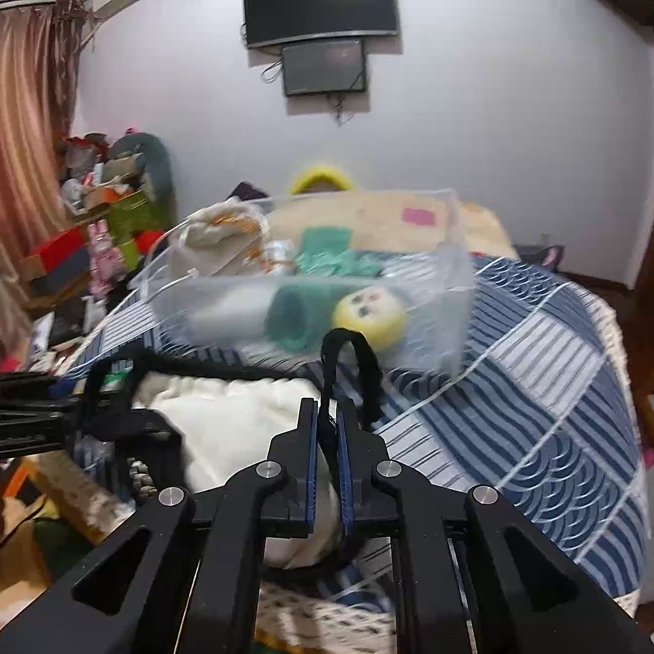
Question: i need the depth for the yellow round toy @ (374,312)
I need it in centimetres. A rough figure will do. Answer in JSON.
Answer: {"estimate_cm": 17}

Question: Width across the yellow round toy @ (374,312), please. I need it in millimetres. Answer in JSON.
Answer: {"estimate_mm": 42}

